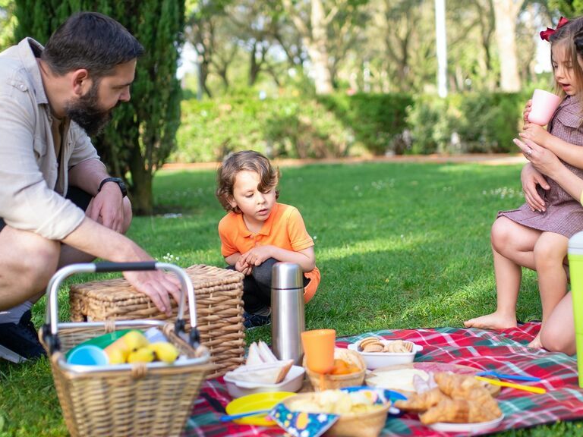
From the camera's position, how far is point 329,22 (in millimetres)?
27095

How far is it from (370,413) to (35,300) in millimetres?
1778

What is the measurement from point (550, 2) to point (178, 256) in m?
4.32

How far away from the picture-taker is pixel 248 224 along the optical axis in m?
3.80

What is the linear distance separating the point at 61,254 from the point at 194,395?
1116mm

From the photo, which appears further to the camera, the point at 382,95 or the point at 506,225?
the point at 382,95

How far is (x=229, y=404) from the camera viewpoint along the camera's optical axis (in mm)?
2529

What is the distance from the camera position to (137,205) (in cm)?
863

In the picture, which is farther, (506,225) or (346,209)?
(346,209)

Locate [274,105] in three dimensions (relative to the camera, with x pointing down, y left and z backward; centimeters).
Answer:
(-257, 39, -1726)

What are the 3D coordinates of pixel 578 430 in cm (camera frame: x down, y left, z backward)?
(66, -90, -233)

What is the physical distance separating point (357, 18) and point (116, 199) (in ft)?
99.6

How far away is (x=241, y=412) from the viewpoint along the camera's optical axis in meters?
2.49

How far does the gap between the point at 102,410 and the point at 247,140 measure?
51.4 feet

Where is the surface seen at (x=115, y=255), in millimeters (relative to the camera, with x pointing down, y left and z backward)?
(126, 599, -2599)

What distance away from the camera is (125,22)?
776 centimetres

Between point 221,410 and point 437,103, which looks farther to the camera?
point 437,103

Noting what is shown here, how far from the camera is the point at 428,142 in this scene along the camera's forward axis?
1797 cm

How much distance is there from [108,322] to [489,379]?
1.36 meters

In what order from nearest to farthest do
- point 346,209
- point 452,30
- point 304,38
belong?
point 346,209 → point 304,38 → point 452,30

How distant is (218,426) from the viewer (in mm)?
2429

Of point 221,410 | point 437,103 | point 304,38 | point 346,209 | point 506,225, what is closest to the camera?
point 221,410

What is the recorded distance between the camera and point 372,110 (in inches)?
701
